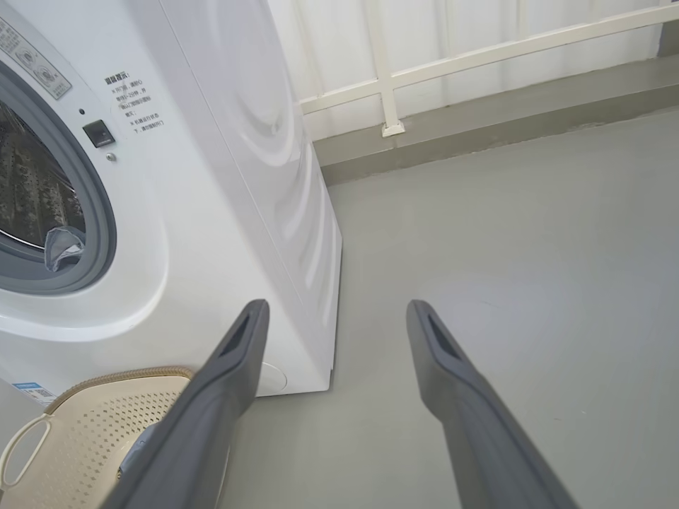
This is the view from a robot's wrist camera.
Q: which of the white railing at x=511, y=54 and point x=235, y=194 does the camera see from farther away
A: white railing at x=511, y=54
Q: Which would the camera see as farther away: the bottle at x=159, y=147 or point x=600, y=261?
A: Can't see any bottle.
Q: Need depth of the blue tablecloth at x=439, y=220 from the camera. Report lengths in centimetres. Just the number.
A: Not in view.
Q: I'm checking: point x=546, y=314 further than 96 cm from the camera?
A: No.
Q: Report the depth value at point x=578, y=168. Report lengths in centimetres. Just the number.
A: 80.9
